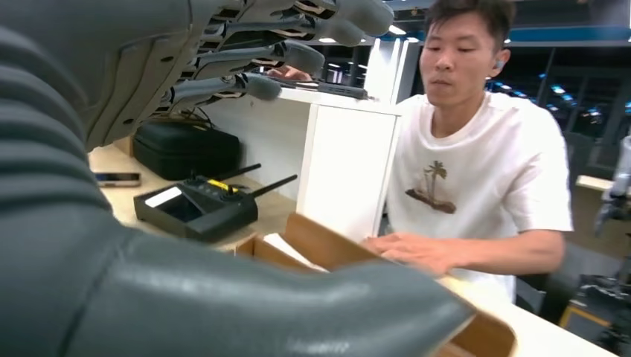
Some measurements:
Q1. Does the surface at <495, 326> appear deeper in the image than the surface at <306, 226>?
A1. nope

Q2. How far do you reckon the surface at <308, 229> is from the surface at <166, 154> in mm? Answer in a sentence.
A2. That's roughly 572 millimeters.

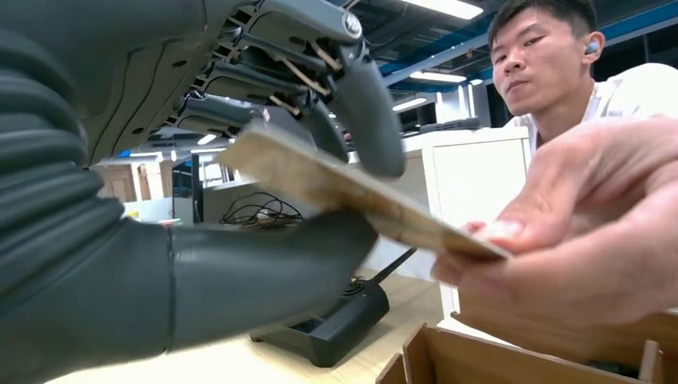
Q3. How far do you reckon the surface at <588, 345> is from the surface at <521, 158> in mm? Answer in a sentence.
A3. That's roughly 335 millimeters.

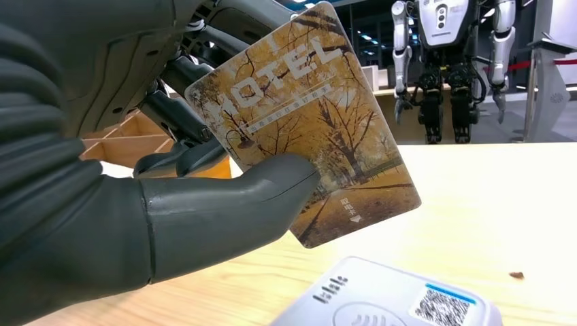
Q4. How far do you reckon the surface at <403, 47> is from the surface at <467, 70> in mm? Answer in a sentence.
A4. That's roughly 420 millimeters.

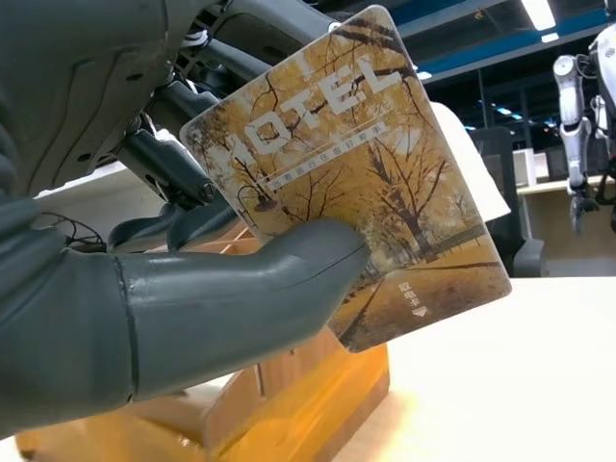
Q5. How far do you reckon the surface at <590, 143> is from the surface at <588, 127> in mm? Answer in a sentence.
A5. That's roughly 74 millimeters.

